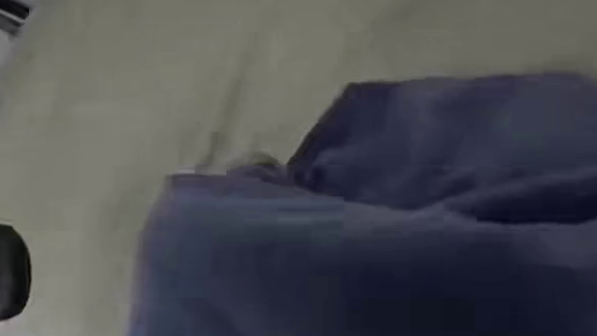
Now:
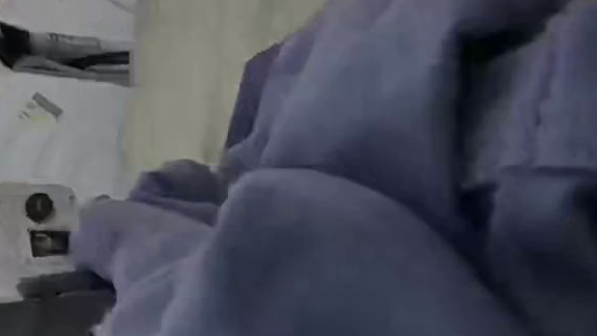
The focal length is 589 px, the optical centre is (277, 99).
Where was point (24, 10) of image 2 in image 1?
out of view
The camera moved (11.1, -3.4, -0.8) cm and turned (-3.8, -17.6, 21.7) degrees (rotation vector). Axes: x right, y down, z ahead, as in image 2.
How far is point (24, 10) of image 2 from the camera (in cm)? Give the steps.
Match in image 1: out of view, so can't triangulate
Depth by eye ≈ 124.7 cm
